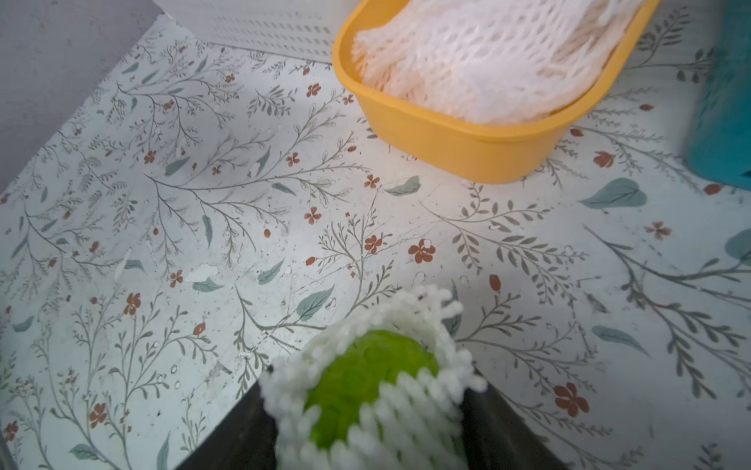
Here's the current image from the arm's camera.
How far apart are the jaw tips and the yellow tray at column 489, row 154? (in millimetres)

120 millimetres

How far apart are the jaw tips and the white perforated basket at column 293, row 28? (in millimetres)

275 millimetres

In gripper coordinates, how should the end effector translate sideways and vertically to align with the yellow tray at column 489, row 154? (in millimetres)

right by 63 millimetres and up by 58 millimetres

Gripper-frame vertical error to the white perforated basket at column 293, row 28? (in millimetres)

up by 135 millimetres

